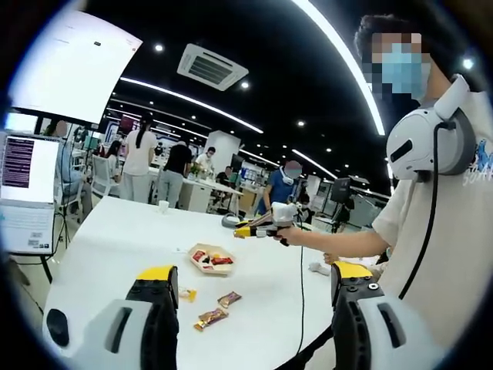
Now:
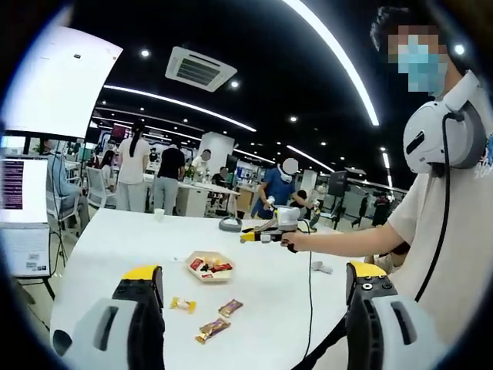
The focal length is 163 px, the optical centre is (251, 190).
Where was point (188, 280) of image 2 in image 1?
[189, 270]
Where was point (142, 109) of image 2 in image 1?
[151, 102]
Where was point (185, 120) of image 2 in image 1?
[193, 117]
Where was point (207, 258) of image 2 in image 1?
[209, 251]
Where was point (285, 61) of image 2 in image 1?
[296, 65]
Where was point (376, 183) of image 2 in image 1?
[378, 193]
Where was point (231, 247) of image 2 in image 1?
[232, 242]
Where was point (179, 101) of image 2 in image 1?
[189, 97]
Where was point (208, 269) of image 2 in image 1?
[209, 261]
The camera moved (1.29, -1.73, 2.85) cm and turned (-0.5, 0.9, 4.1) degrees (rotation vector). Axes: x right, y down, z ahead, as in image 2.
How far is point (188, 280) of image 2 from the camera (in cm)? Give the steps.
In image 1: (189, 270)
Lens distortion: too large to triangulate
Depth by eye ≈ 49.8 cm
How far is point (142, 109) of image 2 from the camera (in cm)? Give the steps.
In image 1: (151, 102)
Lens distortion: too large to triangulate
Depth by eye ≈ 393.9 cm
